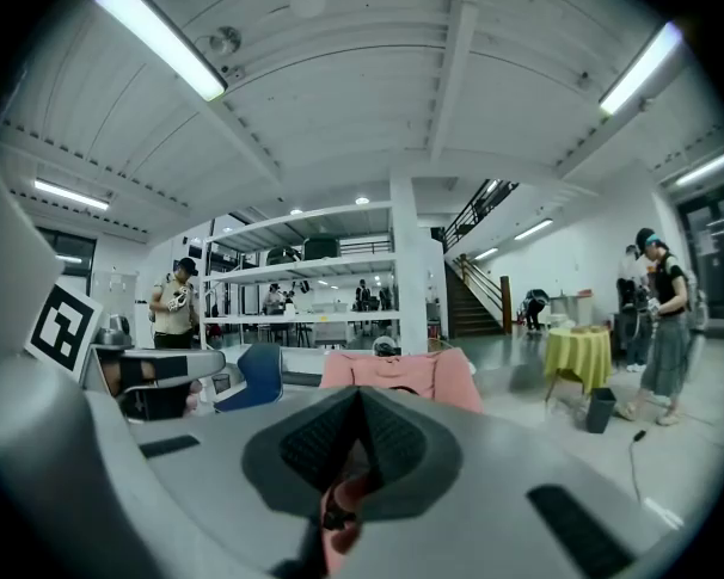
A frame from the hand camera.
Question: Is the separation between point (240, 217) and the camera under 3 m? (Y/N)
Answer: N

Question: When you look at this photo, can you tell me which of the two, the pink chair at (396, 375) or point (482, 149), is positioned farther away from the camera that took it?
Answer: point (482, 149)

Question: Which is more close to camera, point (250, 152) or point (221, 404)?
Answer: point (221, 404)

